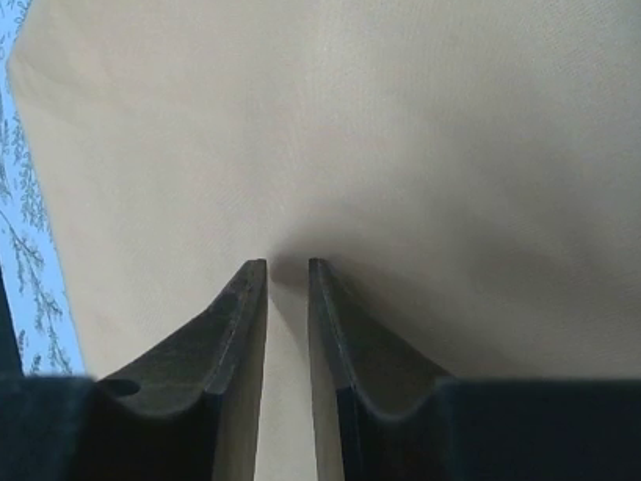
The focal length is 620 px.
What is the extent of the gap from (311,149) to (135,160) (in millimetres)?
81

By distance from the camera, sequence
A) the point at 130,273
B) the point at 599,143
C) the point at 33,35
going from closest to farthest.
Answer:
the point at 599,143, the point at 130,273, the point at 33,35

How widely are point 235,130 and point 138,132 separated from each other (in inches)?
1.95

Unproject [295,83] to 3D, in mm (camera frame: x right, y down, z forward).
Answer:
(-6, -39, 150)

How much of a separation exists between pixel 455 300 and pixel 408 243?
1.6 cm

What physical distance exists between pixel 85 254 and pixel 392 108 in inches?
6.10

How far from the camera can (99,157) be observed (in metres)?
0.219

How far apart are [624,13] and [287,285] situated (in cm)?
9.8

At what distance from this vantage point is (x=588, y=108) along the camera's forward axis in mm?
105

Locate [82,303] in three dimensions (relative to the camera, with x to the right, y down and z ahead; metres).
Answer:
(-0.096, 0.025, 0.245)

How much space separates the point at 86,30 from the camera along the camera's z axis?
0.211 m

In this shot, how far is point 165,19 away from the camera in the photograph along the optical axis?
18.2cm

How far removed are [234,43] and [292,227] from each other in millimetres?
53

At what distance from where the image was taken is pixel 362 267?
0.144 metres

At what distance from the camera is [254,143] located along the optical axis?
0.163 m

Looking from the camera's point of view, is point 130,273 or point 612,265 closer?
point 612,265

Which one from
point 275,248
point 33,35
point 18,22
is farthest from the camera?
point 18,22

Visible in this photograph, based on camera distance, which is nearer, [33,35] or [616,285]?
[616,285]

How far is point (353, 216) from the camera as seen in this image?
0.471ft

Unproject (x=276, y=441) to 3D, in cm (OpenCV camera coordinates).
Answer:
(-1.2, 5.5, 17.3)

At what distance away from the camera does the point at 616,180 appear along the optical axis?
0.104 metres

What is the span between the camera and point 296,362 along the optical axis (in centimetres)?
16.3

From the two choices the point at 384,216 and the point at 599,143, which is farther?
the point at 384,216
